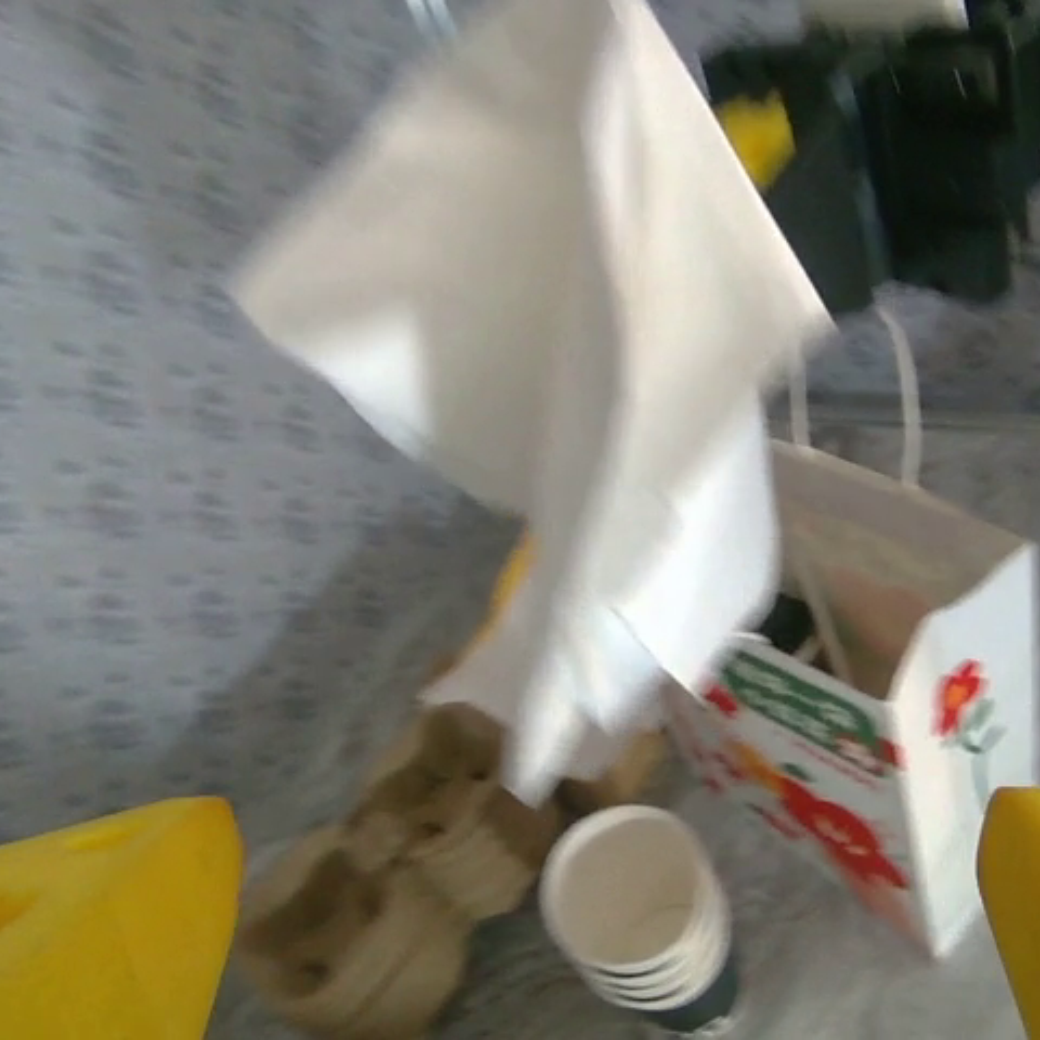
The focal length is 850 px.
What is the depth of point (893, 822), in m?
0.412
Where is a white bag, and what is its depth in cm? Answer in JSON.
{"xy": [544, 280], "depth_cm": 18.0}
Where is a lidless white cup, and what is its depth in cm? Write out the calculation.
Location: (635, 911)
Edge pixels: (571, 961), (720, 887)
Span in the image = sqrt((720 - 571)^2 + (961 - 887)^2) = 166 px
True span: about 8.5 cm
Distance = focal length * true span / span in the image = 850 * 8.5 / 166 = 43.5 cm
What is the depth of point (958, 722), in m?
0.405
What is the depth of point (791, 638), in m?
0.527
